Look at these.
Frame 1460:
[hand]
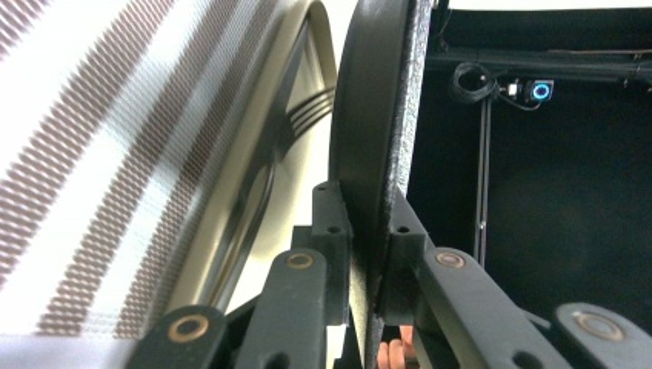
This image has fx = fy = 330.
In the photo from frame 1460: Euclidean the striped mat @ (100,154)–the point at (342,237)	0.065 m.
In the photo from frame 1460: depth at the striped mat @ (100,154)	0.085 m.
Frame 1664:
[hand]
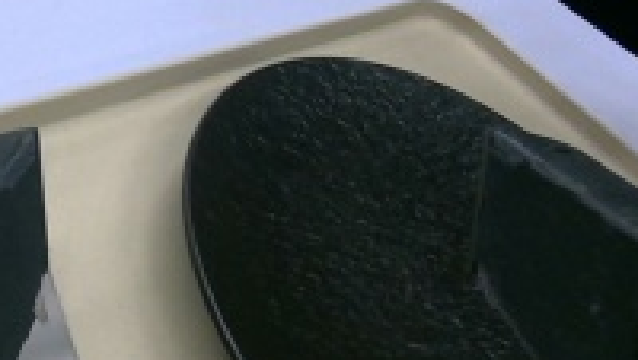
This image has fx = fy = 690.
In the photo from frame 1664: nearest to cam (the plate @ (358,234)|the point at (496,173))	The point at (496,173).
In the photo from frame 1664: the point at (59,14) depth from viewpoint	0.286 m.
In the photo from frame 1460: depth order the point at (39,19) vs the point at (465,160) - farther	The point at (465,160).
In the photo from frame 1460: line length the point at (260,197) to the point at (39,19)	0.110 m.
